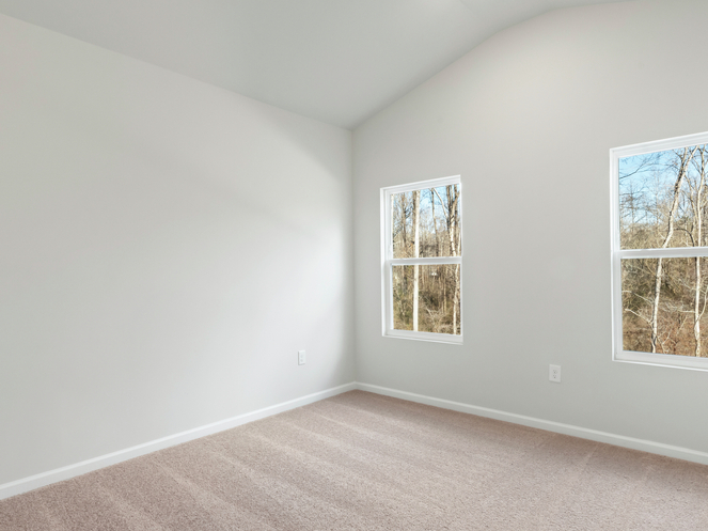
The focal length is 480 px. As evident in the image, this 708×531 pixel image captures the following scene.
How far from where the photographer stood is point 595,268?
311 cm

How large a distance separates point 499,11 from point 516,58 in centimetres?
36

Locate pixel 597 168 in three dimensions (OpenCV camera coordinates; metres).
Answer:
(1.59, -0.63, 3.12)

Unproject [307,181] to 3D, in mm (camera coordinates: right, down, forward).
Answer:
(-396, -715, 4177)

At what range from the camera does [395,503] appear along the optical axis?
233 centimetres

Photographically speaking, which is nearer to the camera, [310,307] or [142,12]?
[142,12]

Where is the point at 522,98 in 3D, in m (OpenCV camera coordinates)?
(1.21, -1.19, 3.47)

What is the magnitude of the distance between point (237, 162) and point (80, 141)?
1071 mm

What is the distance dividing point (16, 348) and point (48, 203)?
2.61ft

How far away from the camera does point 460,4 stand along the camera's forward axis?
3.19 m

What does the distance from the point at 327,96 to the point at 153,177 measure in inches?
61.1

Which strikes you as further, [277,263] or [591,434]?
[277,263]

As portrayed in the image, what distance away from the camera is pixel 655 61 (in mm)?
2897

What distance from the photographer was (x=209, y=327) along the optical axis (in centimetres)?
343

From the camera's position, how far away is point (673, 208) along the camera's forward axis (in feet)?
9.55

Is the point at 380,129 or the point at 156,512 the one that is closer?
the point at 156,512

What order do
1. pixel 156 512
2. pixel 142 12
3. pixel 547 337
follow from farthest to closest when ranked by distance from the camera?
pixel 547 337 → pixel 142 12 → pixel 156 512

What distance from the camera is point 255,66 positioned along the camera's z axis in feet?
11.2

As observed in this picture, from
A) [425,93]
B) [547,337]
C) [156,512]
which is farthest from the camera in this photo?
[425,93]

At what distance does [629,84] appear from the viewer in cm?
300

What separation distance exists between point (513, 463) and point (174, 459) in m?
2.05

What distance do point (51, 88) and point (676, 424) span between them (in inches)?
160

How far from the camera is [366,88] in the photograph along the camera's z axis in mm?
3960
